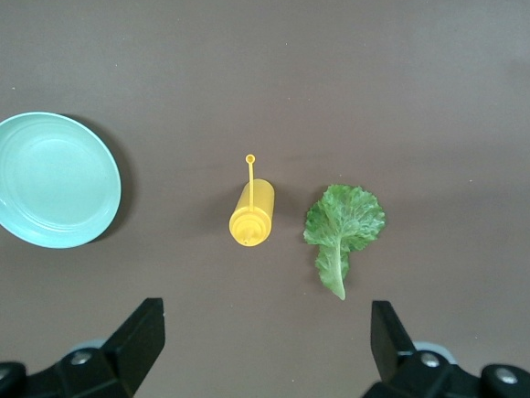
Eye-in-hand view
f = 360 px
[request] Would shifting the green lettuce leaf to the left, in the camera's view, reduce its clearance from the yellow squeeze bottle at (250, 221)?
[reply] yes
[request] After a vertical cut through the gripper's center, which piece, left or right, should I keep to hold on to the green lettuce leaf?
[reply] right
